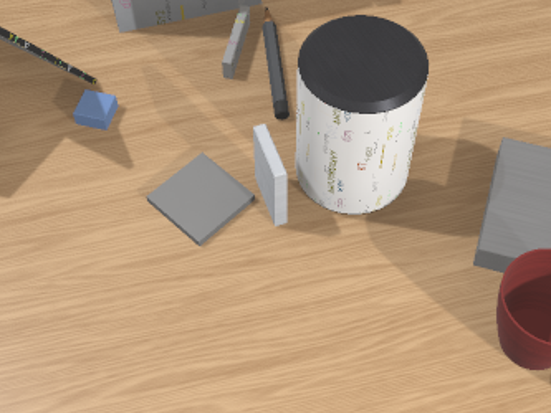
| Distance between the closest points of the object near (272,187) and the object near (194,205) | 5 millimetres |
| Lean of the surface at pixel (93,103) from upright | 90° |
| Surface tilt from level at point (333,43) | 0° |
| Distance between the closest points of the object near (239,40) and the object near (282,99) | 10 millimetres |
